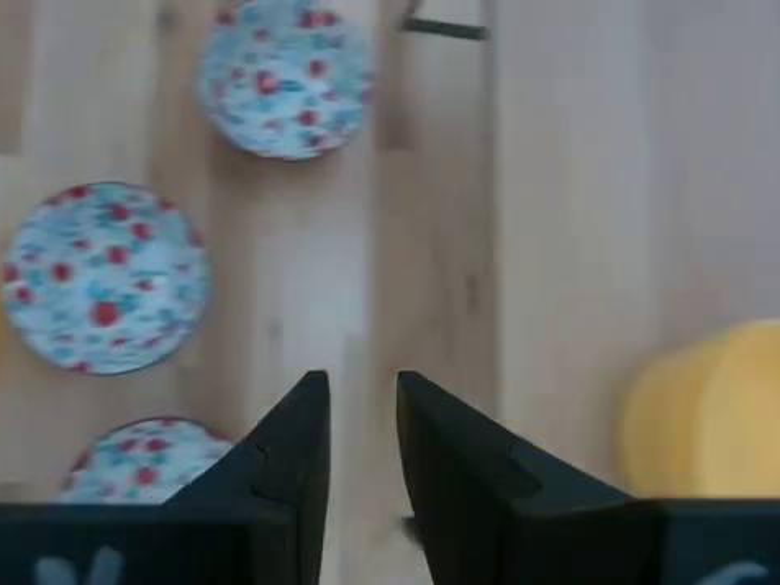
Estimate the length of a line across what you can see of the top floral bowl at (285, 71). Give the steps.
Actual span ≈ 11.7 cm
Edges: (201, 69), (369, 93)
Span in the image = √((369 − 201)² + (93 − 69)²) = 170 px
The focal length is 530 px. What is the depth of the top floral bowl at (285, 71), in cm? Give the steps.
Depth = focal length × actual span ÷ span in the image = 530 × 11.7 ÷ 170 = 36.5 cm
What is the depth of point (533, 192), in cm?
27.6
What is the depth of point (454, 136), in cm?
43.6
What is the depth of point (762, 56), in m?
0.312
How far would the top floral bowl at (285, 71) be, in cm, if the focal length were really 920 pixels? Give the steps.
Depth = focal length × actual span ÷ span in the image = 920 × 11.7 ÷ 170 = 63.3 cm
